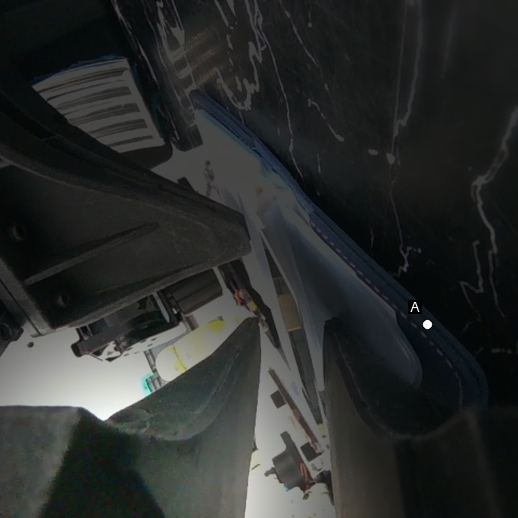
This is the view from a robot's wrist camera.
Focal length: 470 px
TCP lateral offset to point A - 0.028 m to the right
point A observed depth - 0.095 m
